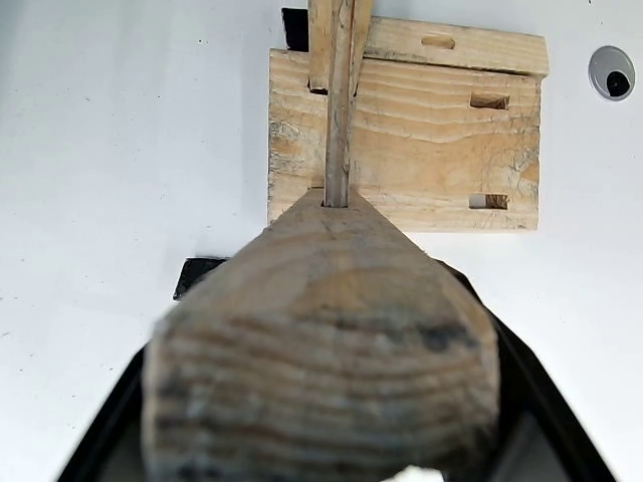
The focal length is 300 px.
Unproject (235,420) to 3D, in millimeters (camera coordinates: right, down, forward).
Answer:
(-15, 28, 50)

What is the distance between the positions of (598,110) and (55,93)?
1.460ft

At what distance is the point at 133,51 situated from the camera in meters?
0.23

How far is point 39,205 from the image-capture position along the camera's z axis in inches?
8.87

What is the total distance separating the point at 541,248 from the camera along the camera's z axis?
266 millimetres

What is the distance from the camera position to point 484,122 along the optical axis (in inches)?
9.04

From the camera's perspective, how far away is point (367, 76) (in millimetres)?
222

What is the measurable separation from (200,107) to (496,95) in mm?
227

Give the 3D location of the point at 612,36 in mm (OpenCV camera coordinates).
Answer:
(259, -195, 269)

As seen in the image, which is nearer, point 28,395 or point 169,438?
point 169,438

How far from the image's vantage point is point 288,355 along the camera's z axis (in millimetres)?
52

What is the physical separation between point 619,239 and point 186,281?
1.224ft

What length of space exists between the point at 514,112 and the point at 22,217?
0.38 m

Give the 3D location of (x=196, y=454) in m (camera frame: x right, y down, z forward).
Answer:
(-0.021, 0.032, 0.048)

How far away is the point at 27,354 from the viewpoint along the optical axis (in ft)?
0.74

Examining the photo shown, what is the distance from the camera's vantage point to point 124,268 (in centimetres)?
23.3

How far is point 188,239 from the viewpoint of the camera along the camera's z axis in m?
0.24

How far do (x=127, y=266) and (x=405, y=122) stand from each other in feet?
0.77

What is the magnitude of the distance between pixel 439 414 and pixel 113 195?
26.4cm

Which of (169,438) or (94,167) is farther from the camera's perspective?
(94,167)
